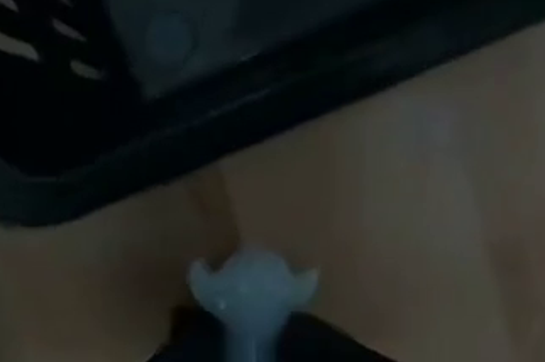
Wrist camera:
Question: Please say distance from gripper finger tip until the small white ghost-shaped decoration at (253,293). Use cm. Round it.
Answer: 2 cm

